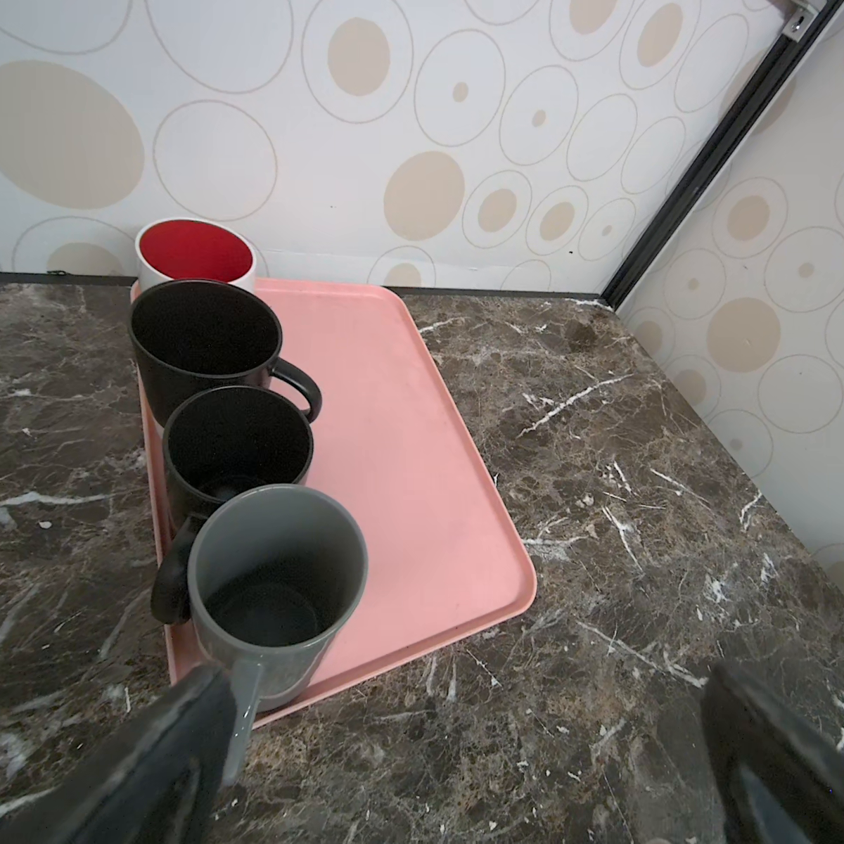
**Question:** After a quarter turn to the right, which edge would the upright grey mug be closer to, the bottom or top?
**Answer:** top

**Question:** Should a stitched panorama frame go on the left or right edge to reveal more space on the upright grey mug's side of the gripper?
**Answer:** left

